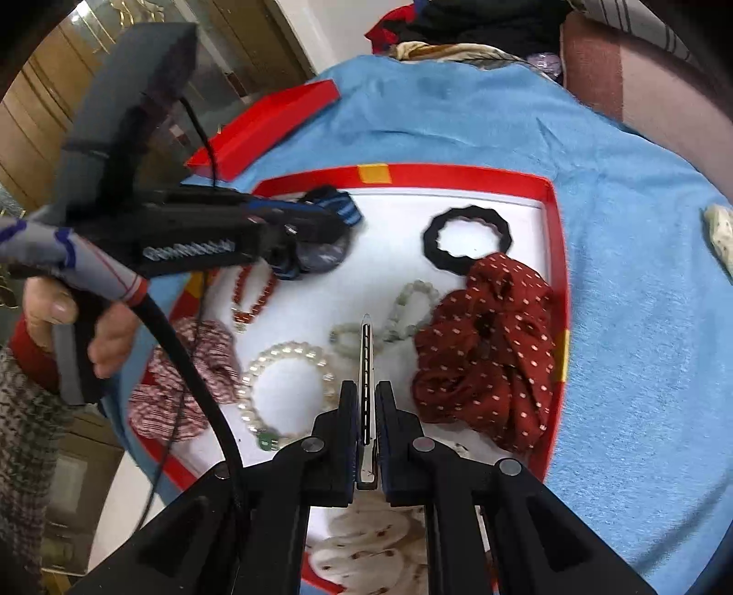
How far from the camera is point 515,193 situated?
15.6 centimetres

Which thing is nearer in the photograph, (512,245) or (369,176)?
(512,245)

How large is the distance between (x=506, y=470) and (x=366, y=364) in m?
0.077

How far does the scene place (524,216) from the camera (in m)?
0.149

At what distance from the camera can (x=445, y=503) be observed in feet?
0.176

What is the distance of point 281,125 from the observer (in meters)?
0.297

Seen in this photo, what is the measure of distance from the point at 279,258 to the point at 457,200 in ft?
0.406

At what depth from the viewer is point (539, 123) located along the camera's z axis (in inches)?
6.86

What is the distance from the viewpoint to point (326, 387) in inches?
5.71

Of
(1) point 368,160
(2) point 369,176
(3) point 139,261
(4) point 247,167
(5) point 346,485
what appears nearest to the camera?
(5) point 346,485

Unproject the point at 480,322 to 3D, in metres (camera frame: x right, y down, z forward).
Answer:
(0.052, 0.004, 0.116)

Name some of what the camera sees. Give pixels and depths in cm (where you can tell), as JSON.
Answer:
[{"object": "red tray", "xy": [556, 256], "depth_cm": 12.5}, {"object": "thin metal hair clip", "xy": [366, 362], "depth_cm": 12.6}, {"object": "cream spotted scrunchie", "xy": [366, 545]}]

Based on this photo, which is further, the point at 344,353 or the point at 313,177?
the point at 313,177

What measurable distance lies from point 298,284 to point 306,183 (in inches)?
4.11

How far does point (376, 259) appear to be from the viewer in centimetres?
17.1

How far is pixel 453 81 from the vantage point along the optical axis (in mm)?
238

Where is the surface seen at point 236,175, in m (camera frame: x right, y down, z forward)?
(-0.160, -0.177, 0.299)

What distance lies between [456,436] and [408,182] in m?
0.169
